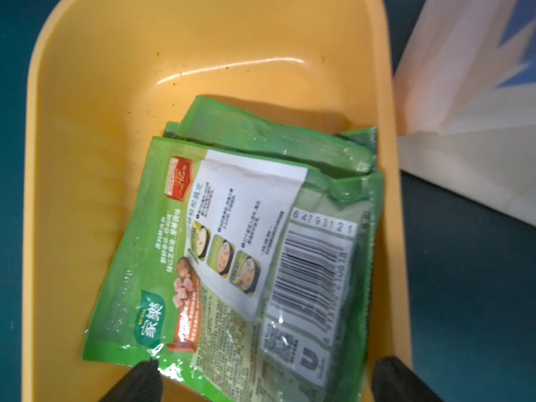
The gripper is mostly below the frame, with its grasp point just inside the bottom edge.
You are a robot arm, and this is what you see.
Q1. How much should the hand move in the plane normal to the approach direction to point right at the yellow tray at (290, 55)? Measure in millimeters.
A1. Go 17 millimeters right and 101 millimeters up.

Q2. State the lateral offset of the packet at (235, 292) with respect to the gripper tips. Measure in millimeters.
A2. 13 millimeters left, roughly.

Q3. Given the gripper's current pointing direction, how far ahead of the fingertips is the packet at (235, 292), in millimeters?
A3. Around 41 millimeters forward.

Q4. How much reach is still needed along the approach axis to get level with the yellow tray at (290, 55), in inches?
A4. 5.4 inches more.

